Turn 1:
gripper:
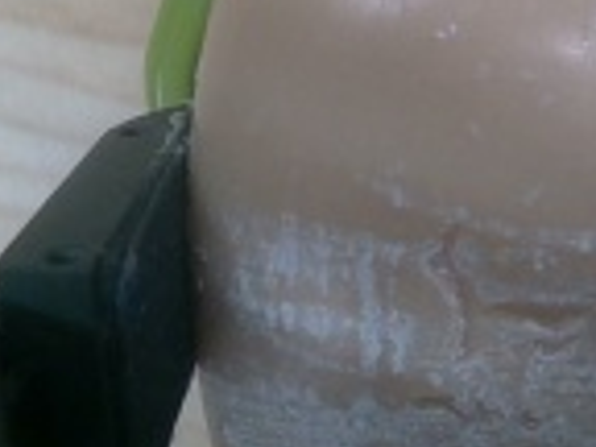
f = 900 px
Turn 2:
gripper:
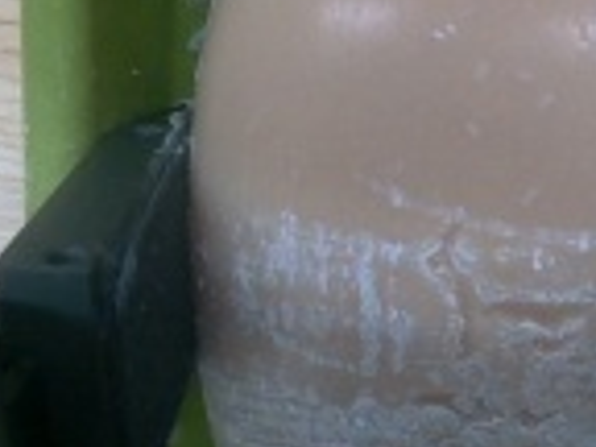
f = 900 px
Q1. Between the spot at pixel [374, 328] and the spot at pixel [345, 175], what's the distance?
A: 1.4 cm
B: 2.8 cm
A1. A

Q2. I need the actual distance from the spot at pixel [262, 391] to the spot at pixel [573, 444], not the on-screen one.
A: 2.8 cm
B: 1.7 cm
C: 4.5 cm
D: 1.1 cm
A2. A

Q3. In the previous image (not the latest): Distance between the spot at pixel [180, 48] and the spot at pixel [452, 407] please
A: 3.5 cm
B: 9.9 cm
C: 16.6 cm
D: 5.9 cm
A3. D

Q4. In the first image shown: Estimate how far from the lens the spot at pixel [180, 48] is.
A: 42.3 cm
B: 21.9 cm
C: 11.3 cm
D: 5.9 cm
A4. C

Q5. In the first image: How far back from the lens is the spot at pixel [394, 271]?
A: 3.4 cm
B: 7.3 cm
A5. B

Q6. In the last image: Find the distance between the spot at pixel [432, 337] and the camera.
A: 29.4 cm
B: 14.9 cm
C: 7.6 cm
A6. C

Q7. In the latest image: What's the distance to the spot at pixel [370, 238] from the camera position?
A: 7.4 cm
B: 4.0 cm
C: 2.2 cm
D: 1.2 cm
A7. A

